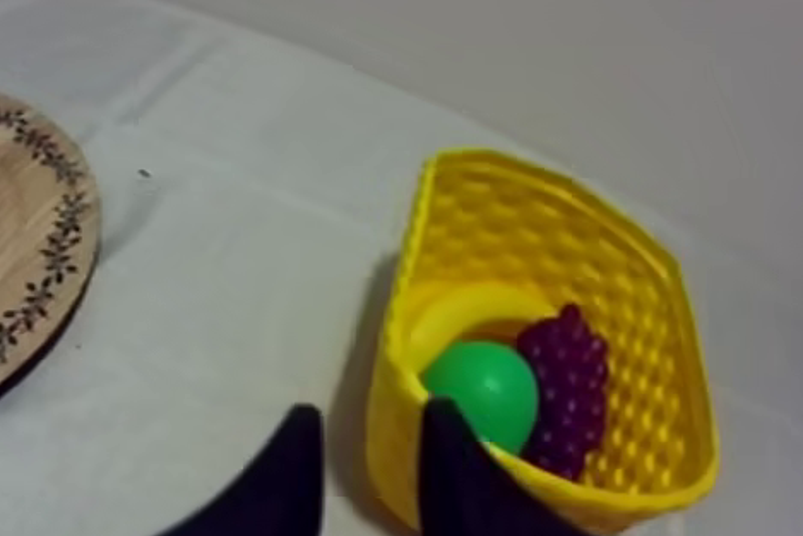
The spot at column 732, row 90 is 5.8 inches above the tabletop.
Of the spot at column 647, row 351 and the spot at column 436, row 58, the spot at column 647, row 351 is higher.
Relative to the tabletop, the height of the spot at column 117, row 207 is 0.0 inches.
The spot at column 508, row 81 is 2.0 inches above the tabletop.
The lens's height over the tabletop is 11.7 inches.
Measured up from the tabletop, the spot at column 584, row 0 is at 6.1 inches.
